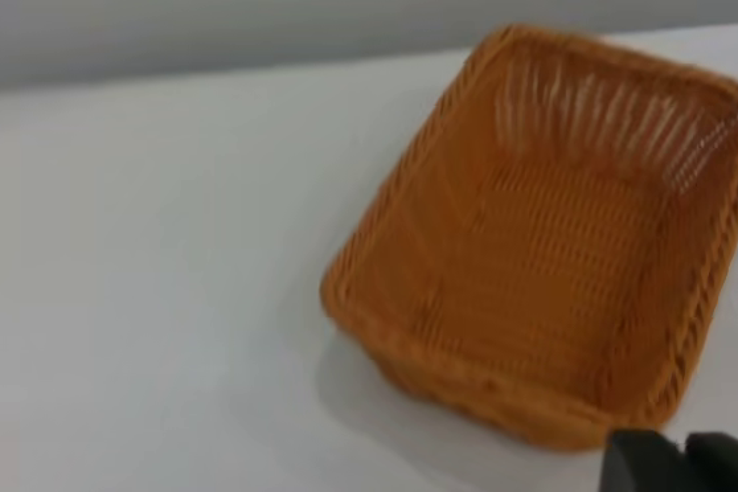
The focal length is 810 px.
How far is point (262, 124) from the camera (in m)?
0.714
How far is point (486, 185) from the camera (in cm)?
64.6
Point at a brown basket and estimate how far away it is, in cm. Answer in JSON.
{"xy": [557, 229], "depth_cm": 62.1}
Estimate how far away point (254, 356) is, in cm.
59.2
